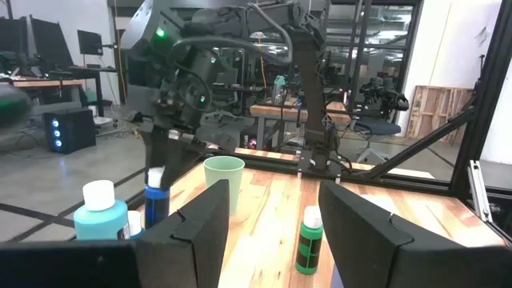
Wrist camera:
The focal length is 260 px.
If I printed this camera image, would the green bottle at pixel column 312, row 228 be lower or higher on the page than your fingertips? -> lower
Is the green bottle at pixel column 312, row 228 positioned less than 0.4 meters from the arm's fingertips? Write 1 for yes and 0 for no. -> 1
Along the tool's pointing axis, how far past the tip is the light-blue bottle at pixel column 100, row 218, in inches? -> 4.7 inches
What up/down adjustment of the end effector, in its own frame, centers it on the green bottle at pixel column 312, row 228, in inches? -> 7.1 inches down
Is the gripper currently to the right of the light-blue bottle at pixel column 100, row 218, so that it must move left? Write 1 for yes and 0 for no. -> 1
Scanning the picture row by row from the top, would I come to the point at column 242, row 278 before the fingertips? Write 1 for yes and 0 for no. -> 0
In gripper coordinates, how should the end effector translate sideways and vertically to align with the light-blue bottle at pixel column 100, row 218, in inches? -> 6.6 inches to the left, then 3.9 inches down
